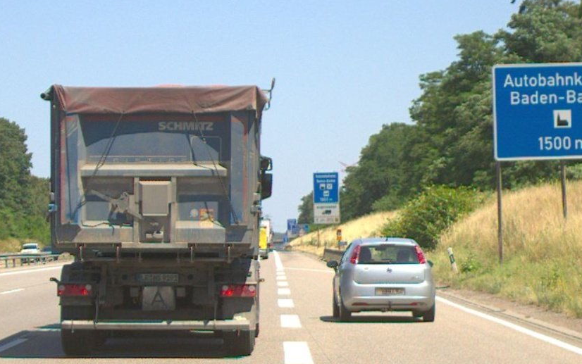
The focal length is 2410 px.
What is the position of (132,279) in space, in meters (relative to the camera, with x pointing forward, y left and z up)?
(28.79, 1.89, -1.15)

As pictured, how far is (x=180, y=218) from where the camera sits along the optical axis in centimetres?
2808

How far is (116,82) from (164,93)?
1.90ft

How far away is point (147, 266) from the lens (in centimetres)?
2882

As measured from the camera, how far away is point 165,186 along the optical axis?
2804cm

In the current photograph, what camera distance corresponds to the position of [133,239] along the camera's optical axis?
1104 inches

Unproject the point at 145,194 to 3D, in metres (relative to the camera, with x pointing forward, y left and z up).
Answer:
(28.11, 1.69, -0.14)

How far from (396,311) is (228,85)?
13316 millimetres

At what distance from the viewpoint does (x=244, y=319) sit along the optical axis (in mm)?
28715

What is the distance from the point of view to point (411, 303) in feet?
133

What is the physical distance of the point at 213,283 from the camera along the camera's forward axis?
2887cm

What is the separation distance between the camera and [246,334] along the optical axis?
2834 centimetres

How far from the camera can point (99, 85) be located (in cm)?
2803

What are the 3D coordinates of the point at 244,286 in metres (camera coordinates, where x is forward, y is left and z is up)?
(28.70, 0.55, -1.24)

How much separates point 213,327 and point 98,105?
2913mm
